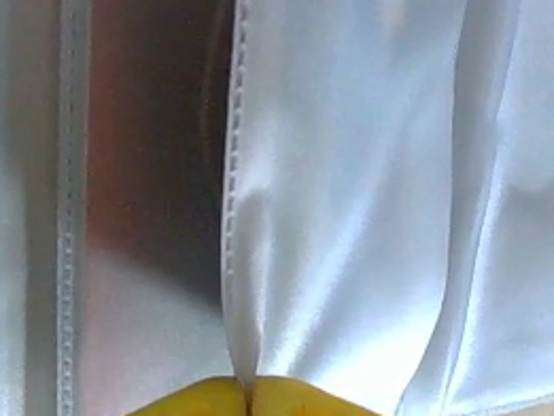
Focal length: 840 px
If you measured from the camera, how much farther would the point at (542, 113) be than the point at (136, 347)?
A: 4.5 cm
B: 3.0 cm
Answer:
B
What's the straight distance from the point at (187, 168) over to the point at (172, 366)?
A: 5.9 cm
B: 2.8 cm
C: 12.6 cm
D: 1.3 cm
Answer:
B
What is the distance between the camera and the point at (262, 251)?
A: 6.0 cm
B: 19.1 cm
C: 33.9 cm
D: 10.7 cm
Answer:
D
